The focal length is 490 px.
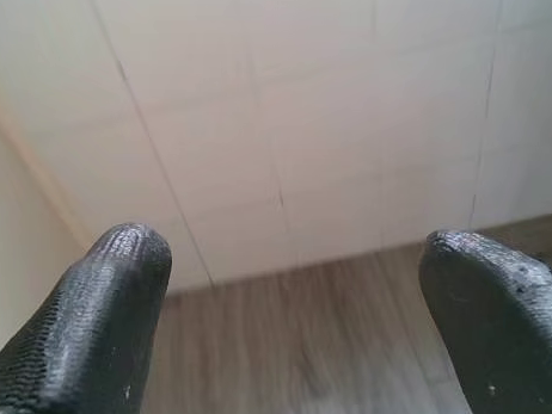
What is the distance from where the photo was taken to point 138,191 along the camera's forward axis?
0.889m

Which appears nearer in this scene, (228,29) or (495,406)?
(495,406)

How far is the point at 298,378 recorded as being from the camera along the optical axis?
0.855m

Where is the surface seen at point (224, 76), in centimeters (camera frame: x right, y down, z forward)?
(-8.0, -20.0, 74.6)

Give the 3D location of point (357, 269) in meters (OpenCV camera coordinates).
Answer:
(0.164, 0.124, 0.985)

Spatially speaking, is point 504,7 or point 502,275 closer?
point 502,275

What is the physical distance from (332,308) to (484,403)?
87.1cm

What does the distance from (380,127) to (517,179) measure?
33.7 cm

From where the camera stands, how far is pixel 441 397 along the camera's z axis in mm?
786

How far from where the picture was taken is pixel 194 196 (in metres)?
0.911

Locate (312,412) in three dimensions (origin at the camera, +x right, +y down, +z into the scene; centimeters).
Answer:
(6.0, 33.7, 81.0)

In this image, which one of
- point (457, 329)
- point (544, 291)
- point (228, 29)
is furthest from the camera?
point (228, 29)

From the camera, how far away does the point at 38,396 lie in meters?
0.056

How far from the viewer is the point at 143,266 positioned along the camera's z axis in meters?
0.088

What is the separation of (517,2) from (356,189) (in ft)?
1.331

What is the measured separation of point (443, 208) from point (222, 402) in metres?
0.573

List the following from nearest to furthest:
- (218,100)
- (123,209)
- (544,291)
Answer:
1. (544,291)
2. (218,100)
3. (123,209)

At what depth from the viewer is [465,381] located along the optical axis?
8.7 cm

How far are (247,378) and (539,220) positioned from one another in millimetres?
687

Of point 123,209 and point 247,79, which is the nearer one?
point 247,79

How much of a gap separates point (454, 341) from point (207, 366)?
0.862 m

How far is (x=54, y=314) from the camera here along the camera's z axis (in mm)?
66

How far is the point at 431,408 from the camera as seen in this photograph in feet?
2.551
